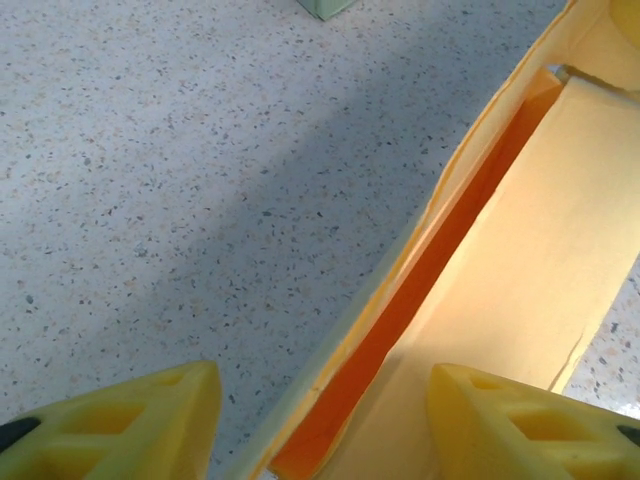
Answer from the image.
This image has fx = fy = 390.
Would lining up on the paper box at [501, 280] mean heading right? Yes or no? yes
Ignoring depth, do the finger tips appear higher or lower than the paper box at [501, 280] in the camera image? lower
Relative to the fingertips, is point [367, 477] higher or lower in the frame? lower
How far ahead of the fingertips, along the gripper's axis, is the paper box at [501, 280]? 0.7 inches
